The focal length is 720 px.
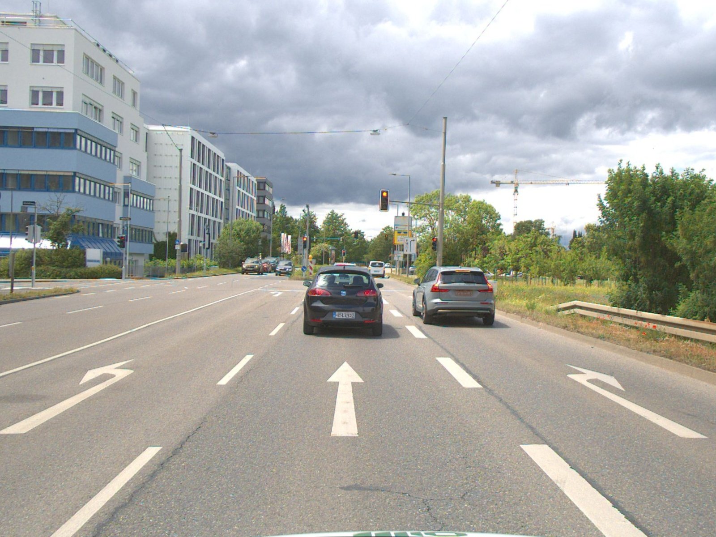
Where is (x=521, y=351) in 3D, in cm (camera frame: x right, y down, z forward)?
(297, 144, 1312)

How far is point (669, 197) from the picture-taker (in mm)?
14345

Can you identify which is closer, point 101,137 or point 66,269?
point 66,269

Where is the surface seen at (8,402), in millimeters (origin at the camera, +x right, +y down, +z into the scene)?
(-3763, 1373, 7858)

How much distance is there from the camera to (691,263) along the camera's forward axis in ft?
42.6

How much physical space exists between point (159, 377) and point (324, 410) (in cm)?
318

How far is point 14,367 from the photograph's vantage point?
415 inches

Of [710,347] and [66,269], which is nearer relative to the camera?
[710,347]

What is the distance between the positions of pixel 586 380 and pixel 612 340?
4.33 metres

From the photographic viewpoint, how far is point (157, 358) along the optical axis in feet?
37.9

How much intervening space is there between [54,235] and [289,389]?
173 ft

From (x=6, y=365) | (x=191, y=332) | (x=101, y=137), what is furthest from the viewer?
(x=101, y=137)

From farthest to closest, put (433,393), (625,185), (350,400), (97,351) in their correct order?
(625,185) > (97,351) > (433,393) > (350,400)

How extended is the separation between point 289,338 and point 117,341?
333 cm

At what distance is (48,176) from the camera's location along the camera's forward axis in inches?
2558

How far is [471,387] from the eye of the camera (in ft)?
29.9

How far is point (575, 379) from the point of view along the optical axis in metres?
9.84

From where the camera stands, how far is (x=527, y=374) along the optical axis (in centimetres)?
1028

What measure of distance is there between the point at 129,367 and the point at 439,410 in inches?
201

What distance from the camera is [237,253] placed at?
79.3 m

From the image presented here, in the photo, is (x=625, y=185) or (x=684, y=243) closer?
(x=684, y=243)

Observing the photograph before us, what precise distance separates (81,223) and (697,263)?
62084mm

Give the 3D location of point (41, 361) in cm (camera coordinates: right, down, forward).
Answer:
(-482, 135, 1112)
